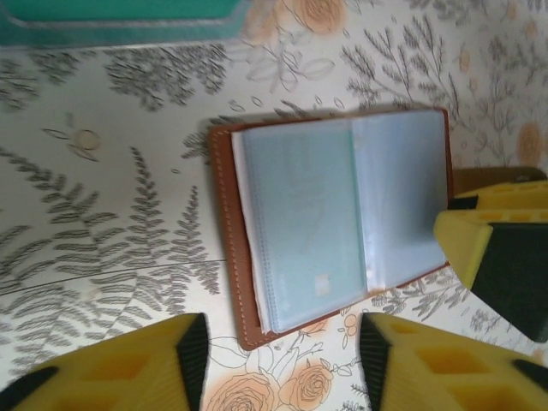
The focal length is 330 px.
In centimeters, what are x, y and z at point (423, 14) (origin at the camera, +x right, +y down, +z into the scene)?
(8.9, -11.6, 20.0)

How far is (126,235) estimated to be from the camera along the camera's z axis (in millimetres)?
131

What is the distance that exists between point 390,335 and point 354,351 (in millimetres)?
135

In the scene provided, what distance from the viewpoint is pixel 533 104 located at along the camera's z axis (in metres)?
0.270

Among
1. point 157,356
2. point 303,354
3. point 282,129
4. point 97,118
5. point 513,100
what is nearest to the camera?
point 157,356

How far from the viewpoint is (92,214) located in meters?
0.125

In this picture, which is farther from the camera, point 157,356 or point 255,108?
point 255,108

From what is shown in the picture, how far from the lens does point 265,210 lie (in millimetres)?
149

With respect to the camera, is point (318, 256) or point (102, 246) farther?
point (318, 256)

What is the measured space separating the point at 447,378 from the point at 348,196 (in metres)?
0.119

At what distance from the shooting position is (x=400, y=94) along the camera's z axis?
0.196 m

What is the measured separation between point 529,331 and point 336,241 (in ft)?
0.305

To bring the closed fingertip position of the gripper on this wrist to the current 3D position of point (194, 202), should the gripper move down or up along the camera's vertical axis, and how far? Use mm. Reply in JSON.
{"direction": "up", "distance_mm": 36}

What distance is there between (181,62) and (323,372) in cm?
17.2

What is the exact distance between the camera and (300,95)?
164mm

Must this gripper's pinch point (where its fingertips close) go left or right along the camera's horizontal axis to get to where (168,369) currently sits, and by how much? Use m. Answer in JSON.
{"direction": "left", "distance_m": 0.023}

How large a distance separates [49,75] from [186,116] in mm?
48

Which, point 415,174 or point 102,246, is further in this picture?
point 415,174

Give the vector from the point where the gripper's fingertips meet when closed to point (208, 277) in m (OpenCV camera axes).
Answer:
(-0.032, -0.002, 0.055)

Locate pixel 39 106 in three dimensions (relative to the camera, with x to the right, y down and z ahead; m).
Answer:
(-0.082, -0.034, 0.114)

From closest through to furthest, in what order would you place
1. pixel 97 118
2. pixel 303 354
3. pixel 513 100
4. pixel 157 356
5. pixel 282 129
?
pixel 157 356 < pixel 97 118 < pixel 282 129 < pixel 303 354 < pixel 513 100

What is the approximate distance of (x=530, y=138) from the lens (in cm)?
27.1

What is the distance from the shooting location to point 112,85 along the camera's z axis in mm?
124

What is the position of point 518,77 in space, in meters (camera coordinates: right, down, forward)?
(0.187, -0.099, 0.255)

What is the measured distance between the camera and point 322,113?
171mm

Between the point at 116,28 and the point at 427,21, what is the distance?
17.9 centimetres

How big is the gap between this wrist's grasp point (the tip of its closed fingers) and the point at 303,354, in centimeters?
9.6
